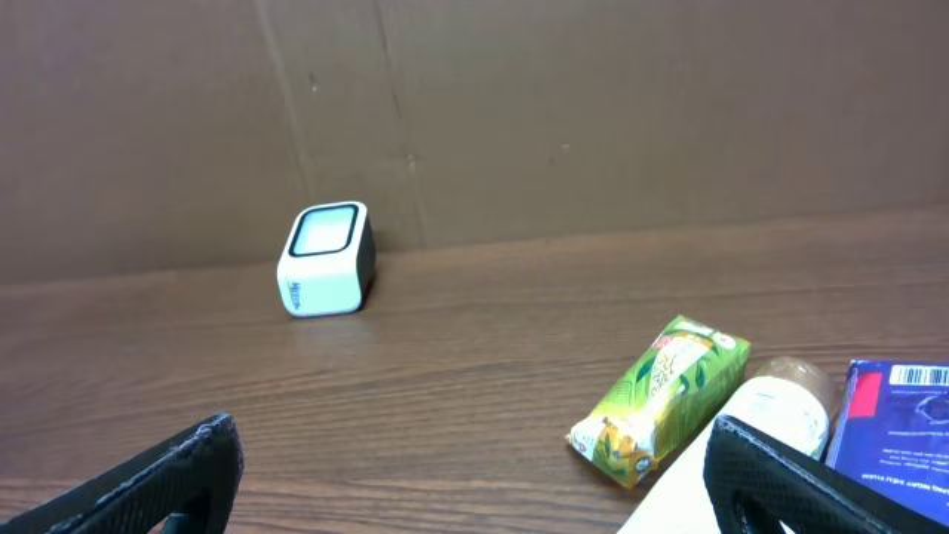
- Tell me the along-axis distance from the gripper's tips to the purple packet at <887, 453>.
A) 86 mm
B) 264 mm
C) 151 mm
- A)
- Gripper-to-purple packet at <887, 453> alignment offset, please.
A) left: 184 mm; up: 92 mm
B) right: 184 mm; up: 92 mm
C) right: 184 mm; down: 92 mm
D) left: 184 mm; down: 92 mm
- C)
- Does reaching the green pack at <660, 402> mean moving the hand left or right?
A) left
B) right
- B)
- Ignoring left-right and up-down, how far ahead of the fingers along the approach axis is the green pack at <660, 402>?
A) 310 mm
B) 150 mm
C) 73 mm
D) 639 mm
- B)
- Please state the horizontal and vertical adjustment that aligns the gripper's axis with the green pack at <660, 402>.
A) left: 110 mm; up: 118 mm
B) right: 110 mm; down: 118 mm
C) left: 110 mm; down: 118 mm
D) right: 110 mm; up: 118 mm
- B)
